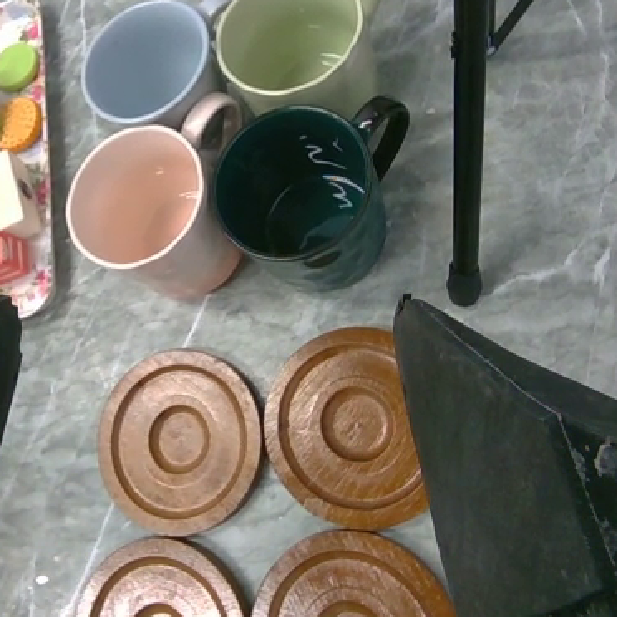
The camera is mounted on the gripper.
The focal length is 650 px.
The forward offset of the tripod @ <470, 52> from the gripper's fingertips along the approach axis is 14 centimeters.
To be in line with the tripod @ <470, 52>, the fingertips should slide 10 centimeters right.
